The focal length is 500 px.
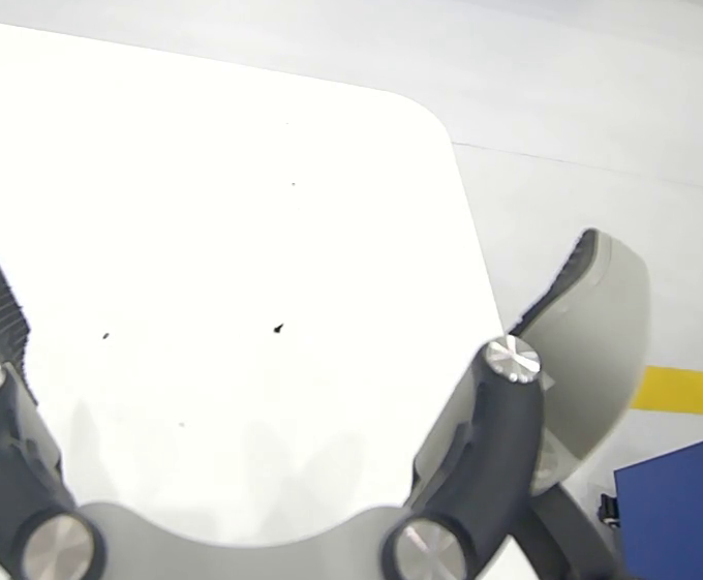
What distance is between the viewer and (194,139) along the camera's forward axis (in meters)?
0.329

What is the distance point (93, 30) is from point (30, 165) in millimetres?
1302

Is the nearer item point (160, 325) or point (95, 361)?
point (95, 361)

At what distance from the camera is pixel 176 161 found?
315 mm

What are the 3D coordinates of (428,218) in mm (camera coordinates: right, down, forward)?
(49, -48, 358)

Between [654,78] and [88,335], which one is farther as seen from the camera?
[654,78]

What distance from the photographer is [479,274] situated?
0.344 metres

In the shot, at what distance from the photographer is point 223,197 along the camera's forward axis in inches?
12.24

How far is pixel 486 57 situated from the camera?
174.0 centimetres

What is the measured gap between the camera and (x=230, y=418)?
244mm

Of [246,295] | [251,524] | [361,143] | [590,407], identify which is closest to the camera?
[590,407]

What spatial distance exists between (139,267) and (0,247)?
78mm

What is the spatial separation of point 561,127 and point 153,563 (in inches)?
70.82

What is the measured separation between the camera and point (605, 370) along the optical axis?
9.9cm

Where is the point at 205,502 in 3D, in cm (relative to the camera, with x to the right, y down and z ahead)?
(-6.7, 9.4, 22.2)

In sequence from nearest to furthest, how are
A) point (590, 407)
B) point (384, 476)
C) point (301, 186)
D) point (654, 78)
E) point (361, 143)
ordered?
point (590, 407)
point (384, 476)
point (301, 186)
point (361, 143)
point (654, 78)

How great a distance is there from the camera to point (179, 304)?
0.264 meters

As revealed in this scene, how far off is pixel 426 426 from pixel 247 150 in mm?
211

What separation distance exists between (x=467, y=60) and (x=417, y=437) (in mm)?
1696

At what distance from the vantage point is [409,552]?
0.064 meters

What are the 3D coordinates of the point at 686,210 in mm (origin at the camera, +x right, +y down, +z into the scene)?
(977, -233, 1602)

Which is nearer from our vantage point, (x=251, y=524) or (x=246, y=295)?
(x=251, y=524)

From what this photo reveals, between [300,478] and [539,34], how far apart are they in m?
2.138
